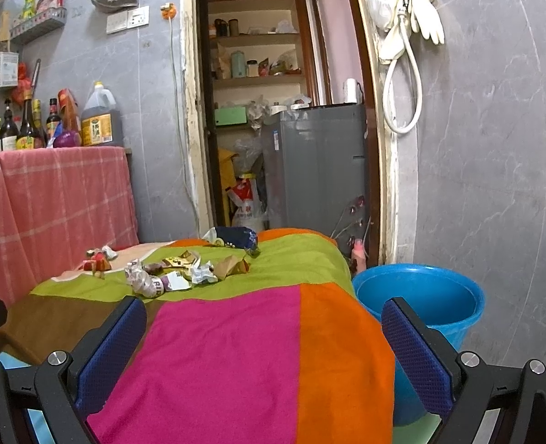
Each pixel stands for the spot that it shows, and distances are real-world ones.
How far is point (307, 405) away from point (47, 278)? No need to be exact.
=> 0.46 metres
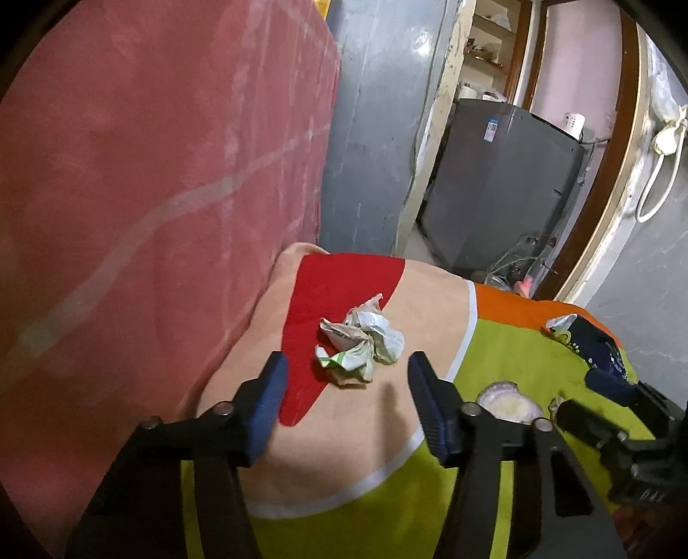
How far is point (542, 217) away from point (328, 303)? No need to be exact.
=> 1.19 metres
